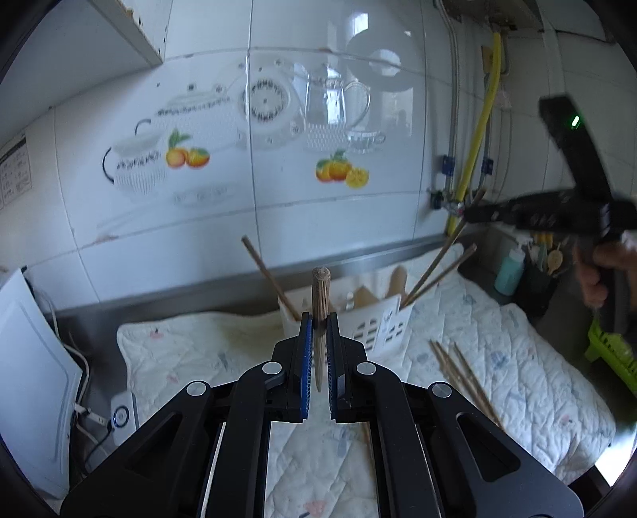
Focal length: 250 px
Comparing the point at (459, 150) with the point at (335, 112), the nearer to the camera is the point at (335, 112).
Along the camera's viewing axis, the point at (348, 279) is 34.6 centimeters out.
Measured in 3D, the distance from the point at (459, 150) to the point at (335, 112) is 32.5 centimeters.
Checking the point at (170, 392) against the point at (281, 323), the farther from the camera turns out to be the point at (281, 323).
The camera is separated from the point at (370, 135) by 38.1 centimeters.
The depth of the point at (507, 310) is 43.4 centimeters.
